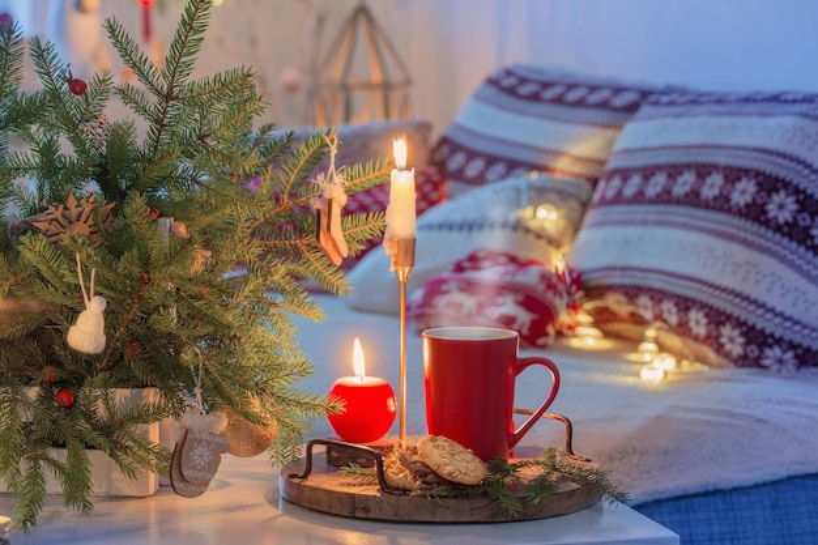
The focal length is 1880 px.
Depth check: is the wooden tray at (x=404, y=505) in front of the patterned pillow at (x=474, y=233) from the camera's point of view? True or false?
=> True
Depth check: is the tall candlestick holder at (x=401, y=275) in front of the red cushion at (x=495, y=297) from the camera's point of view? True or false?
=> True
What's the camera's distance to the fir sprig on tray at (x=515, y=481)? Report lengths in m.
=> 1.862 m
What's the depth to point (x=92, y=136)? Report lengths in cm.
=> 196.4 cm
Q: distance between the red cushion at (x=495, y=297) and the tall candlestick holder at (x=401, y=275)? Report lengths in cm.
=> 116.6 cm
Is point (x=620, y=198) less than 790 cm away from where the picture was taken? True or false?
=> True
